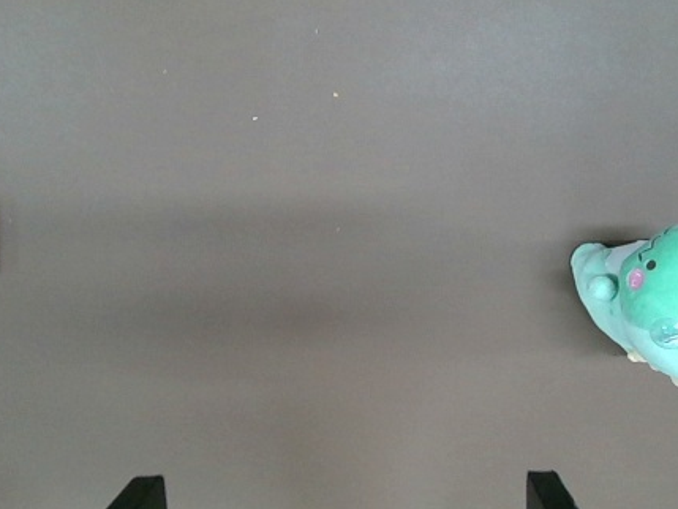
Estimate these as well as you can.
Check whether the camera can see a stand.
nope
Where in the image can you see the green plush dinosaur?
column 667, row 301
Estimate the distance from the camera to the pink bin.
No pink bin in view, so I can't say.
